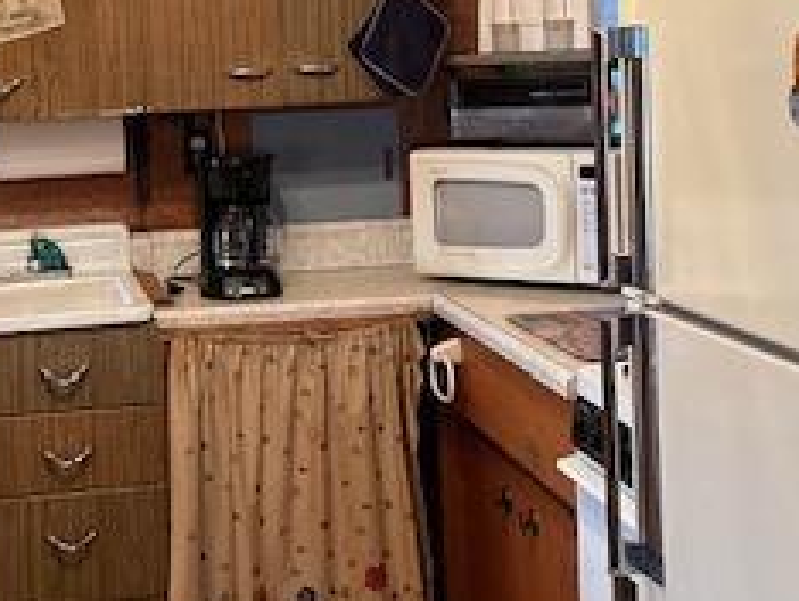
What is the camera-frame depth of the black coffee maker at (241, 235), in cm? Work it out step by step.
Edges: (231, 152), (242, 302)
Real size across the view ≈ 35.3 cm
Size in the image = √((242 - 231)² + (302 - 152)²) = 150 px
Focal length ≈ 1360 px
Distance from the camera = focal length × real size / size in the image = 1360 × 35.3 / 150 = 320.1 cm
